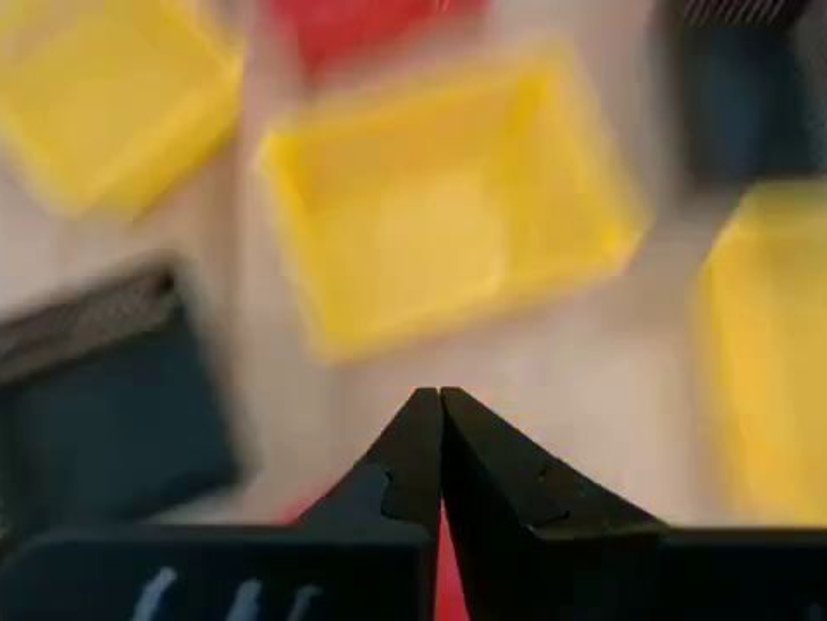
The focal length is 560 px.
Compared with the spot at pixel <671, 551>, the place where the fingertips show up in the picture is higher.
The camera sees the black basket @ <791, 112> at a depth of 30.8 cm.
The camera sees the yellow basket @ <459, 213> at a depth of 30.5 cm.
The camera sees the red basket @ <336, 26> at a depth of 30.1 cm.
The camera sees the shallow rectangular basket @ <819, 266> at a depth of 28.8 cm.
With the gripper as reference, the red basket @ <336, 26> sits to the left.
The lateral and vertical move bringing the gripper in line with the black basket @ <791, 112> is 21.9 cm right and 5.3 cm up.
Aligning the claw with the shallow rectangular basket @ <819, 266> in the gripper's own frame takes 21.8 cm right and 2.2 cm down.
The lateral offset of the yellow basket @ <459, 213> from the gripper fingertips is 3.2 cm right.
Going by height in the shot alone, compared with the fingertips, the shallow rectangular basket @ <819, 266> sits higher.
